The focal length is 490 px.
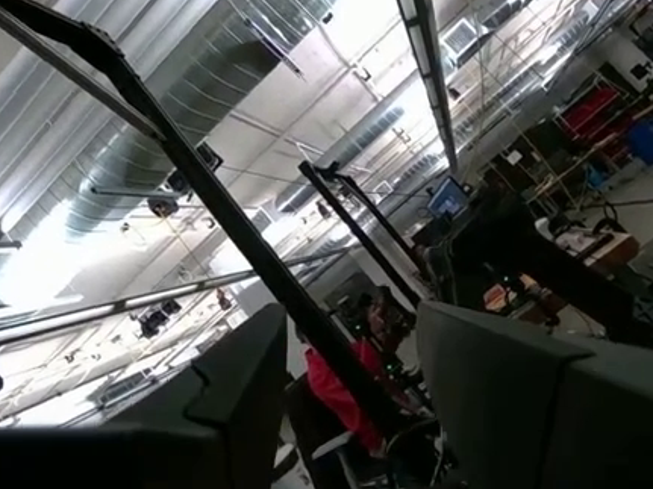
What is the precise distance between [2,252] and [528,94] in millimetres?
5115

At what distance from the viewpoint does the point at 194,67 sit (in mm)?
2577

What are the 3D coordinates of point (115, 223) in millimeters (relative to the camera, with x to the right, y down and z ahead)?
(-1385, -140, 3187)

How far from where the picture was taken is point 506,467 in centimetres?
7.2

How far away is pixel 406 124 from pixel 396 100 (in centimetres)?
29.4

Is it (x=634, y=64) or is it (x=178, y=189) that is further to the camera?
(x=634, y=64)

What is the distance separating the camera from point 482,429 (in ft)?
0.257

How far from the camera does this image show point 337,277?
17.717ft

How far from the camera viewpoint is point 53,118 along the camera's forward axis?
222.7 cm

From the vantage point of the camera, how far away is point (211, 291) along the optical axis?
5.376 meters

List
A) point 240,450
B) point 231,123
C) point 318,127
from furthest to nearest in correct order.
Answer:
1. point 318,127
2. point 231,123
3. point 240,450

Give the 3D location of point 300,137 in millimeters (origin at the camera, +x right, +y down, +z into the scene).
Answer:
(-263, -1079, 4931)

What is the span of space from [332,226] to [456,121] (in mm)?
1775

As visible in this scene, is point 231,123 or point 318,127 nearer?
point 231,123

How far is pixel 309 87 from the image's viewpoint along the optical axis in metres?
4.348

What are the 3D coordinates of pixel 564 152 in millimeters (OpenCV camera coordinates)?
(2543, -991, 5328)

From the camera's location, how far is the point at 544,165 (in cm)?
532.0

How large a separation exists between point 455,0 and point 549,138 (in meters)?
1.851

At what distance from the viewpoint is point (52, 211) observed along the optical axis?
2.682 meters

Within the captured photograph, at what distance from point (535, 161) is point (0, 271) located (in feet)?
16.348

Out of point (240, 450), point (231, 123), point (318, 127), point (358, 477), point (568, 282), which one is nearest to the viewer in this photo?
point (240, 450)

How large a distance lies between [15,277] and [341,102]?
329.9cm

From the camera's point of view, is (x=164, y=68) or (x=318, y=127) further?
(x=318, y=127)
